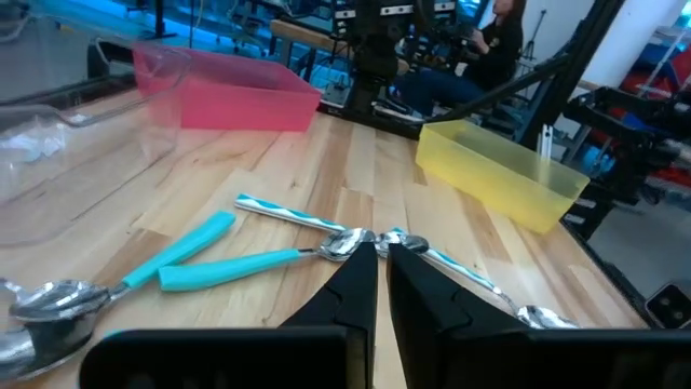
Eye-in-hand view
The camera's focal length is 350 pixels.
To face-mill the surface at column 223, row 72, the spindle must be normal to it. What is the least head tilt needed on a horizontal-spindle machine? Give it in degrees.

Around 22 deg

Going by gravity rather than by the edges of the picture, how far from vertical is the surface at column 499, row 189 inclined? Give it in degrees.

Around 2 deg

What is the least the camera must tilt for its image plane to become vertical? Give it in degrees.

Around 28 deg

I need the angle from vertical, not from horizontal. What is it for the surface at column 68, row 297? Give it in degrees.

Around 84 deg

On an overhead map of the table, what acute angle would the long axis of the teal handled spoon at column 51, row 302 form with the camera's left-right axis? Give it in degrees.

Around 50 deg

